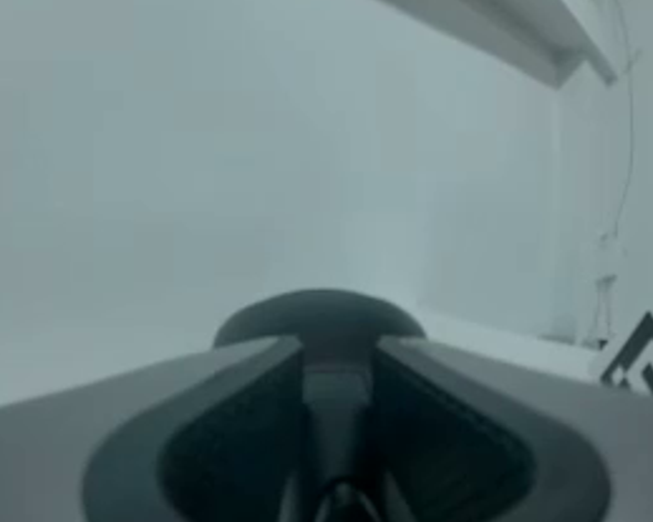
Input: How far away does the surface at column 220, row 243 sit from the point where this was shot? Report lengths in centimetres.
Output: Depth: 40.6cm.
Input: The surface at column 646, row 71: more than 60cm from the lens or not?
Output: yes
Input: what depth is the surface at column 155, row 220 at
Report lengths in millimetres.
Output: About 353mm from the camera.
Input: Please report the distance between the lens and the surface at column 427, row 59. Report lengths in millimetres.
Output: 570mm, roughly.
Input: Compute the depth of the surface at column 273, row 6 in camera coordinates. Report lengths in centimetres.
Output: 36.8cm or so.
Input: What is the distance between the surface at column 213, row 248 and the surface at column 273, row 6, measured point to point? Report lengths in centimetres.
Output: roughly 28.7cm
